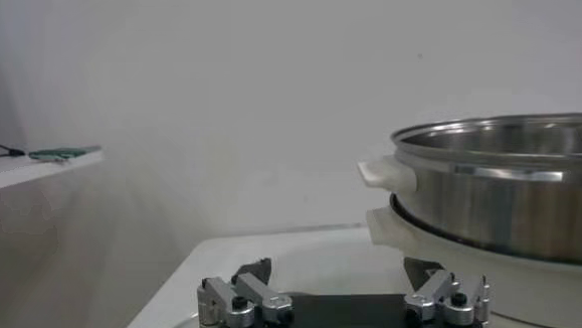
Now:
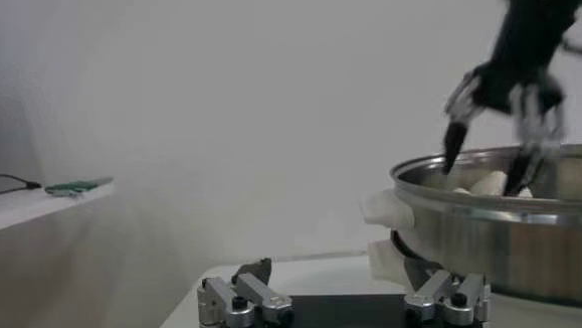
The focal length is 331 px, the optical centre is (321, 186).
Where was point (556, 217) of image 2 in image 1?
[561, 174]
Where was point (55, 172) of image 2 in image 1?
[40, 140]
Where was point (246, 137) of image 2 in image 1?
[240, 106]
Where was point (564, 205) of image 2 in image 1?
[570, 161]
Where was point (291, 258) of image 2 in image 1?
[285, 230]
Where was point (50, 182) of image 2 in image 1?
[34, 148]
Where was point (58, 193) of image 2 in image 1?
[43, 158]
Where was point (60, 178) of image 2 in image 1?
[46, 147]
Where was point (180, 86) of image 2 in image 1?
[170, 50]
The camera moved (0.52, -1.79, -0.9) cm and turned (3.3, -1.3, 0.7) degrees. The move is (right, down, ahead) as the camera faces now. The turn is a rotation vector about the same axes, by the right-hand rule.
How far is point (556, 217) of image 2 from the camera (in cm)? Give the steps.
Same point in image 1: (561, 174)
Lens distortion: small
With the camera's turn undone = (561, 174) rotated by (-3.3, 1.3, -0.7) degrees = (572, 190)
Parallax in y = 190 - 217 = -27 px
Pixels from centre = 190 - 186 = 4 px
Depth = (focal length * move down - pixels from centre * move ahead) / parallax = (331 * (-1.79) - 4 * (-0.9)) / (-27) = (-592.49 - (-3.6)) / (-27) = -588.89 / (-27) = 21.8 cm
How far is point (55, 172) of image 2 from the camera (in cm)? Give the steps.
Same point in image 1: (40, 140)
Lens distortion: small
With the camera's turn undone = (40, 140) rotated by (-3.3, 1.3, -0.7) degrees = (54, 163)
Parallax in y = 163 - 172 = -9 px, too small to triangulate
Estimated depth ≈ 69.0 cm
